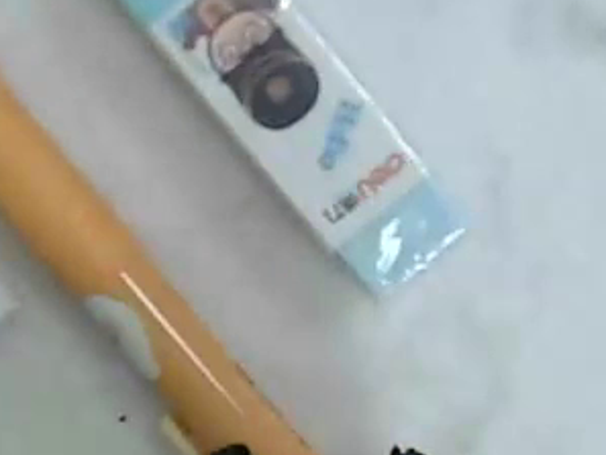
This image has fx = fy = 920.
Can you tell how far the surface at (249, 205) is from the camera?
0.138 metres or so.

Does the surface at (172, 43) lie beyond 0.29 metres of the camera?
No

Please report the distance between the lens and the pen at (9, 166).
The pen at (9, 166) sits about 0.129 metres away.

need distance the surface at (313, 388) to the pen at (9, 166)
That's roughly 0.055 metres.

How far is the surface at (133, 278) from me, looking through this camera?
Depth: 0.131 metres.

